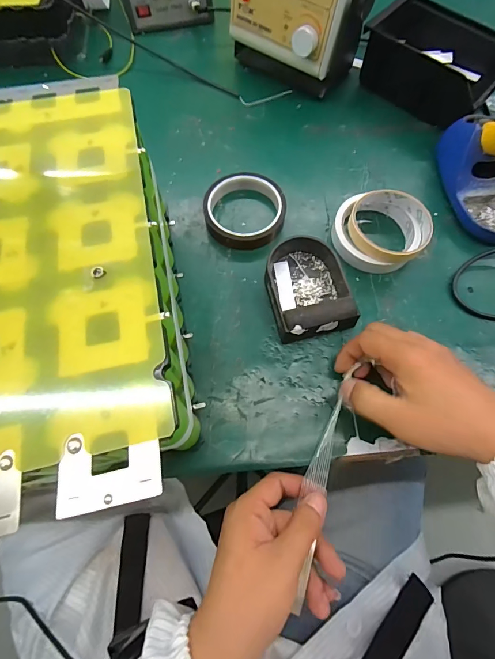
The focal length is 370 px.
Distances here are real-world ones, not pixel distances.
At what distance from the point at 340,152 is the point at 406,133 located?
0.095 meters

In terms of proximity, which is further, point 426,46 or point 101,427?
point 426,46

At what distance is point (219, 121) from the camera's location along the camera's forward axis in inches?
18.22

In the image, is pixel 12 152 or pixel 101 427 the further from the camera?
pixel 12 152

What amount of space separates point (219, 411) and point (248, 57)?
0.482 meters

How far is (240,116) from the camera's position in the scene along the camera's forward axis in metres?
0.469

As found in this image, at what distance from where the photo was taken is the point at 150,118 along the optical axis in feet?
1.494

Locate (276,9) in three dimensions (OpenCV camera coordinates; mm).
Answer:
(34, -378, 393)

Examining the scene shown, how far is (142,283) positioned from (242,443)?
0.178 meters

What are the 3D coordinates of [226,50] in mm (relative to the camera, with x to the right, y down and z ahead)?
(-33, -433, 526)

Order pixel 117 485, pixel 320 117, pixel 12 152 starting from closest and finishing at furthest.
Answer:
pixel 117 485 < pixel 12 152 < pixel 320 117

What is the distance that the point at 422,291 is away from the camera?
1.258ft

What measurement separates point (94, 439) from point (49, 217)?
0.506 ft

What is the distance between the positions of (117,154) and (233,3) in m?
0.320

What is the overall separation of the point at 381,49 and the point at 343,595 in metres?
0.639

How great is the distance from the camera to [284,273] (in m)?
0.379

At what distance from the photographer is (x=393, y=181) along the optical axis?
428 millimetres

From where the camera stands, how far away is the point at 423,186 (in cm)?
42.5

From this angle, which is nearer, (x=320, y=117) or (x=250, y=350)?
(x=250, y=350)

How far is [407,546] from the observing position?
451 mm

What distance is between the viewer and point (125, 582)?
44.9cm

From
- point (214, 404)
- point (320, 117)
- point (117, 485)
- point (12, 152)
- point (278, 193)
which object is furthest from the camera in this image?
point (320, 117)

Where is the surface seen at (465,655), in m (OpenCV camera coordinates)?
(0.501, 0.740, 0.913)
